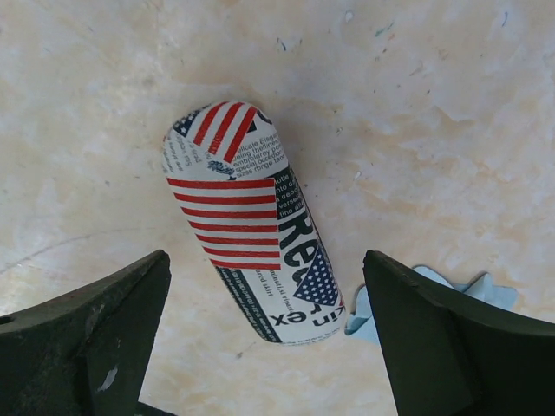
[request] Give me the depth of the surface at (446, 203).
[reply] The camera is 0.220 m from the surface at (446, 203).
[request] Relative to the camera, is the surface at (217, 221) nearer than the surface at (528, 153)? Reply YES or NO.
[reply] YES.
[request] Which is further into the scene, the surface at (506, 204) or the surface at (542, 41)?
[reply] The surface at (506, 204) is more distant.
